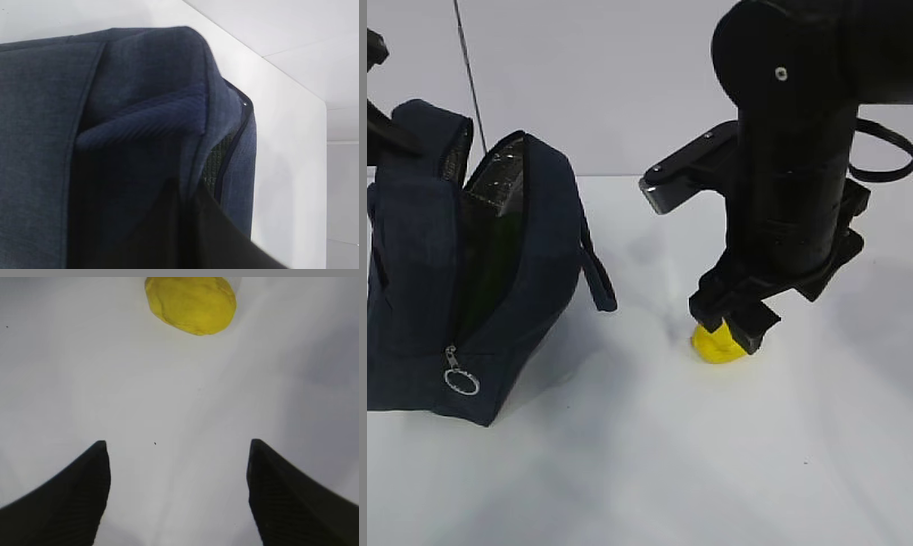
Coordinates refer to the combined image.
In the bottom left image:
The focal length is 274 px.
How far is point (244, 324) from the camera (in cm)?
24.3
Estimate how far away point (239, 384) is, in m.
0.26
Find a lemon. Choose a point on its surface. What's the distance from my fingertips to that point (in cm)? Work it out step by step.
Where the fingertips would meet: pixel (177, 459), depth ≈ 12.1 cm
Lemon: pixel (190, 304), depth ≈ 18.7 cm
Forward = object depth - fingertip depth = 18.7 - 12.1 = 6.6 cm
Right of the fingertips ≈ 0.8 cm
Down from the fingertips ≈ -9.1 cm
Straight-line distance = √(forward² + right² + down²) = √(6.6² + 0.8² + (-9.1)²) = 11.3 cm
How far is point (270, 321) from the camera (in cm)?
24.6
